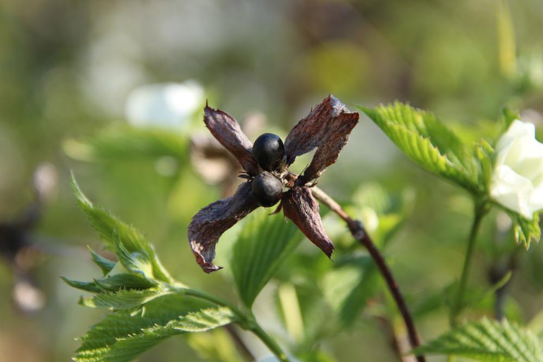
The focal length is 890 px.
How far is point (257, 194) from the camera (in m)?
0.159
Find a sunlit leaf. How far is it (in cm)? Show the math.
Pixel: (427, 142)
Endpoints: (359, 107), (480, 188)
Span in the image = sqrt((480 - 359)**2 + (188 - 107)**2) = 146 px
Actual span ~ 3.1 cm
Depth = focal length * actual span / span in the image = 890 * 3.1 / 146 = 18.9 cm
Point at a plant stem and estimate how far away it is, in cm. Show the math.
Pixel: (467, 262)
Endpoints: (452, 326), (482, 201)
Span in the image = sqrt((482 - 452)**2 + (326 - 201)**2) = 129 px
Actual span ~ 2.8 cm
Depth = focal length * actual span / span in the image = 890 * 2.8 / 129 = 19.3 cm
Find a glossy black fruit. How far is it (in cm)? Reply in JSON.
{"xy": [268, 151], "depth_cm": 16.3}
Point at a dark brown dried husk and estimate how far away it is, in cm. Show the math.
Pixel: (218, 224)
Endpoints: (194, 255), (250, 182)
Span in the image = sqrt((250 - 194)**2 + (255 - 182)**2) = 92 px
Actual span ~ 1.7 cm
Depth = focal length * actual span / span in the image = 890 * 1.7 / 92 = 16.4 cm
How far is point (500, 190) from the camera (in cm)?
18.3
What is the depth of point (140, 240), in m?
0.176
